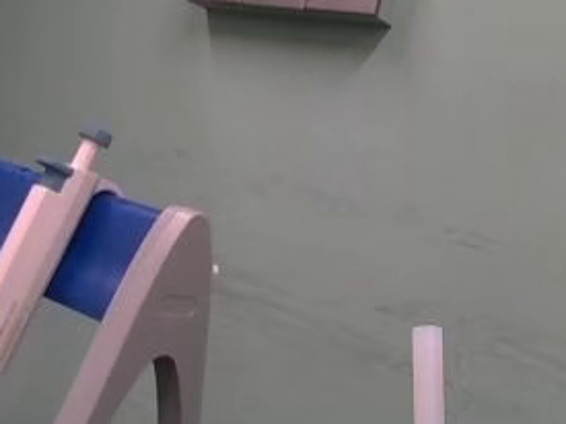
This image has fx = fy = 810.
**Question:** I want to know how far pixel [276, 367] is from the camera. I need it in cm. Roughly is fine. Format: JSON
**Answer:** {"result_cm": 85}

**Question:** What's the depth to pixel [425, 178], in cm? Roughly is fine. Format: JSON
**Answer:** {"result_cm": 78}

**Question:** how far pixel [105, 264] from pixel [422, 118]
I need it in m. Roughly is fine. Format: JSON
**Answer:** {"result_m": 0.42}

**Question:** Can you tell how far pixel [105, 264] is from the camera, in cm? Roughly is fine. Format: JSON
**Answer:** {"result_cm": 47}

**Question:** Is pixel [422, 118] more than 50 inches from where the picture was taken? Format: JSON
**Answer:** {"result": false}

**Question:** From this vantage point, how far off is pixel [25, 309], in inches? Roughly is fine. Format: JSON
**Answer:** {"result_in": 18}

